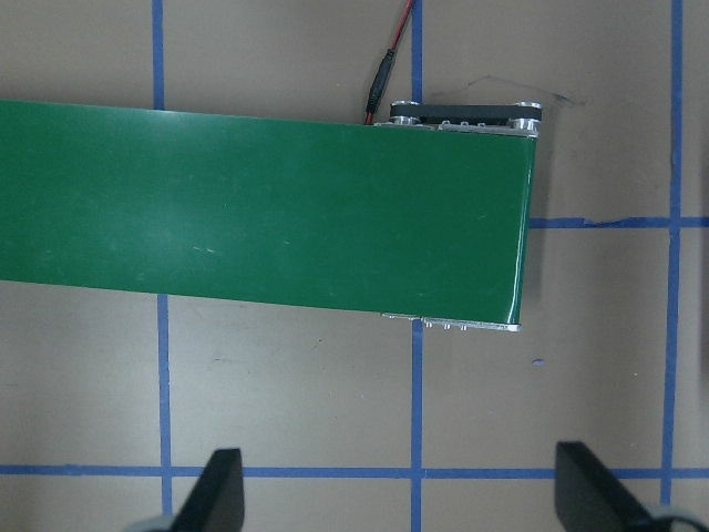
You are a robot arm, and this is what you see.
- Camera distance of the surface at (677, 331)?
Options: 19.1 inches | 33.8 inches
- 19.1 inches
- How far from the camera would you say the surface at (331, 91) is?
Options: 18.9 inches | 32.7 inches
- 18.9 inches
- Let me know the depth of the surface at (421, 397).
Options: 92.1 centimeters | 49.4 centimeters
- 49.4 centimeters
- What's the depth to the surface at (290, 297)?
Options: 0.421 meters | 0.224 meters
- 0.421 meters
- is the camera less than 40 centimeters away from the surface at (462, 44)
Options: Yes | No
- No
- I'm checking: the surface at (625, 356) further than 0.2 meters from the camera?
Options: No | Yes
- Yes
